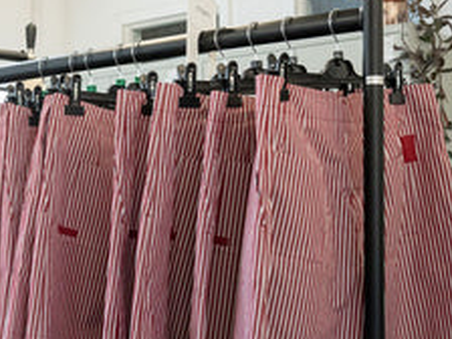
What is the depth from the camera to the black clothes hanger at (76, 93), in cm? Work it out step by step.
Edge pixels: (74, 74), (74, 116)
True size across the view ≈ 8.6 cm
Size in pixels = 116 - 74 = 42 px
Focal length ≈ 890 px
Depth = focal length * true size / size in pixels = 890 * 8.6 / 42 = 182.2 cm
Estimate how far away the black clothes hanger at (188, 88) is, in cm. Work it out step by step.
Edge pixels: (190, 62), (190, 108)
True size across the view ≈ 8.9 cm
Size in pixels = 108 - 62 = 46 px
Depth = focal length * true size / size in pixels = 890 * 8.9 / 46 = 172.2 cm
